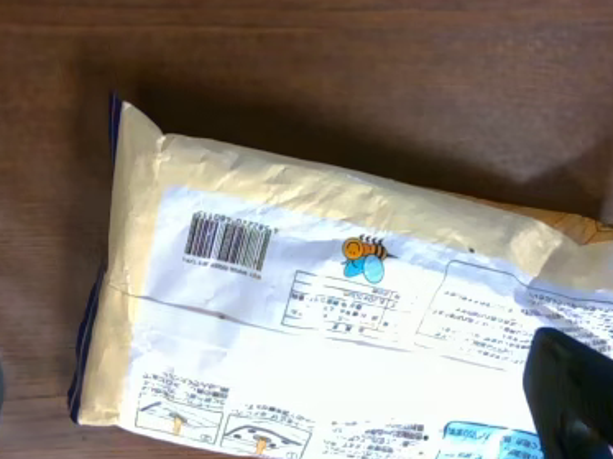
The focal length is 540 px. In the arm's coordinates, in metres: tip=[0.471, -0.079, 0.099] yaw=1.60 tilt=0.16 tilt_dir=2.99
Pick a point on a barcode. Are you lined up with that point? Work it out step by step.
Barcode: pixel (227, 239)
Where the gripper would land: (259, 214)
Gap right in the picture ≈ -0.009 m
Gap up in the picture ≈ -0.008 m
Picture right, in the arm's axes = (cos(yaw), sin(yaw)) = (cos(1.60), sin(1.60)) = (-0.029, 1.000)
Picture up, in the arm's axes = (-sin(yaw), cos(yaw)) = (-1.000, -0.029)
Move = gap right × picture right + gap up × picture up = -0.009 × (-0.029, 1.000) + (-0.008) × (-1.000, -0.029) = (0.008, -0.009) m
Target = tip + move = (0.471, -0.079) + (0.008, -0.009) = (0.479, -0.088) m
Distance to move = √(0.008² + (-0.009)²) = 0.012 m
Lined up (within 0.02 m)? 0.012 < 0.02, so yes
